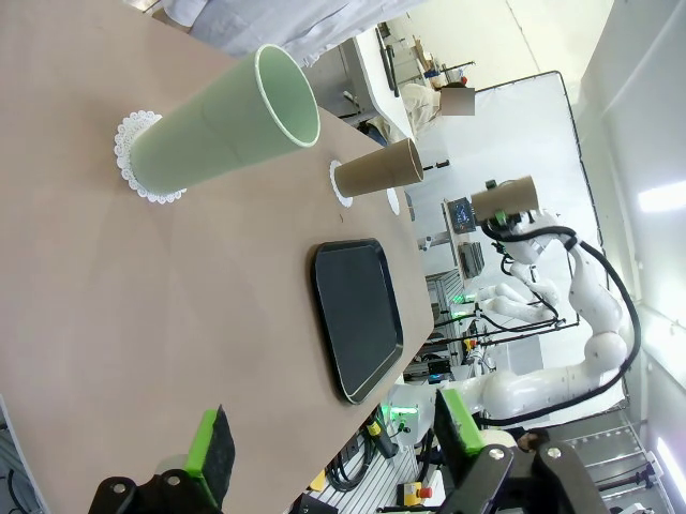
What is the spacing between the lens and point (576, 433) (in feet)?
11.37

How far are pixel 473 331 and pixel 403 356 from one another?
1920mm

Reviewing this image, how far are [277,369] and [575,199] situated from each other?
3.69 metres

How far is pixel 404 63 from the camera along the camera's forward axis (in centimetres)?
439.0

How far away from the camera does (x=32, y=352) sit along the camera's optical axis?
19.8 cm

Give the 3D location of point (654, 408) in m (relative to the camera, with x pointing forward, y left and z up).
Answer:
(2.826, -3.263, -1.494)

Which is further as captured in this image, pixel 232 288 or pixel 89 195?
pixel 232 288

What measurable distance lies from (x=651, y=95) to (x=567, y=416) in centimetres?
303.4

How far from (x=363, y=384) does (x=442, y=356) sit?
7.006 feet

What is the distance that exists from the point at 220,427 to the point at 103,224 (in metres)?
0.23

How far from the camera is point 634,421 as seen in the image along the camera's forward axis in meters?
3.19

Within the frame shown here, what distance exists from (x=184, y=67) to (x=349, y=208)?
0.45 metres

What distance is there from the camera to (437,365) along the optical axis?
2.59m

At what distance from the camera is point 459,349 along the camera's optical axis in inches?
103.91

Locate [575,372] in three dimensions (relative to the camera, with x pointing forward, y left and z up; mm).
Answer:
(946, -686, -314)

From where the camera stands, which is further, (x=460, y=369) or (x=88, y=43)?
(x=460, y=369)

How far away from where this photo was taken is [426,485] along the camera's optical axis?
1078 mm

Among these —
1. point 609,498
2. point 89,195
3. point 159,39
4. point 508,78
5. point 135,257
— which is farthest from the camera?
point 508,78

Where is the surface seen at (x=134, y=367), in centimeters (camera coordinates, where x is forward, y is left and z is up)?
(27.4, 16.1, -8.3)

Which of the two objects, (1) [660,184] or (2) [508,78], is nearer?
(1) [660,184]

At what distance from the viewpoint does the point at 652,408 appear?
286.9 cm

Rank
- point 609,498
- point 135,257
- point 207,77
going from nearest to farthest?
1. point 135,257
2. point 207,77
3. point 609,498

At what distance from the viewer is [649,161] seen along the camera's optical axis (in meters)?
2.63
